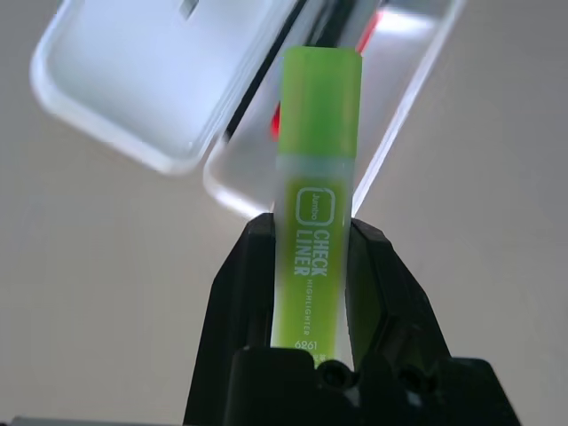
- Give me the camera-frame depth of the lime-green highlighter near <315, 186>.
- The camera is 4.2in from the lime-green highlighter near <315, 186>.
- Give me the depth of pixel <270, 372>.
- The camera is 2.4in from pixel <270, 372>.
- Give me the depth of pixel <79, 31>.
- The camera is 5.8in from pixel <79, 31>.
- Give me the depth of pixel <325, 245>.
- The camera is 4.3in from pixel <325, 245>.
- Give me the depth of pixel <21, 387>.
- The camera is 8.5in from pixel <21, 387>.
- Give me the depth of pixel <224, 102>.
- The camera is 8.0in from pixel <224, 102>.
